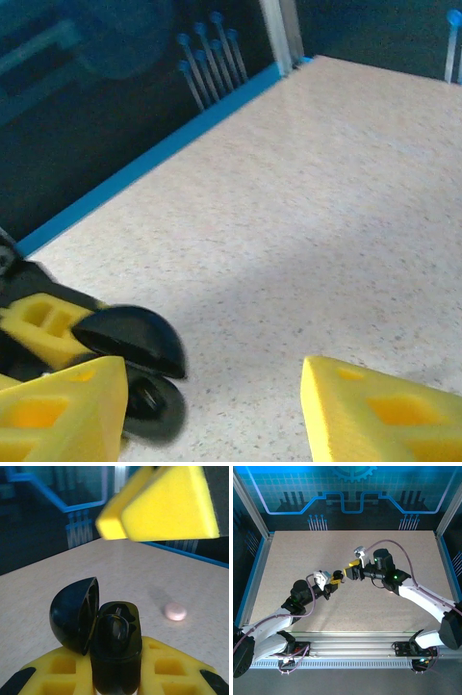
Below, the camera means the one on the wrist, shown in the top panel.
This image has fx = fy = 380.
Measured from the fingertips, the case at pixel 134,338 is 1.7 inches away.
